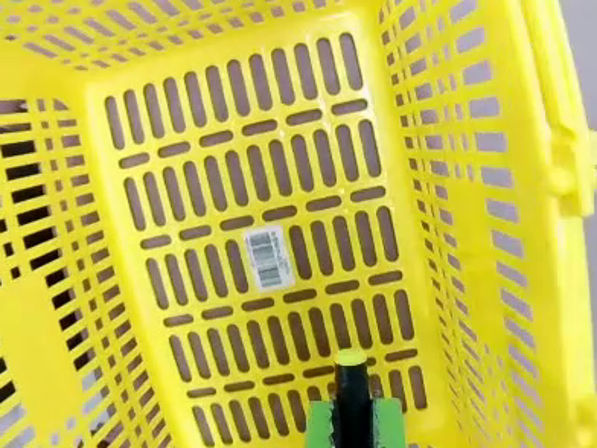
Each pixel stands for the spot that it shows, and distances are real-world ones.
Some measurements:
Q1. distance between pixel x=381, y=360 and pixel x=34, y=217? No need to be exact.
A1. Straight line: 231 mm.

Q2. Compute the norm of the vector from pixel x=40, y=133 to pixel x=309, y=182. No need to be exact.
A2. I'd say 163 mm.

Q3. how far between pixel x=536, y=5 and pixel x=469, y=421
No need to be exact.
A3. About 241 mm.

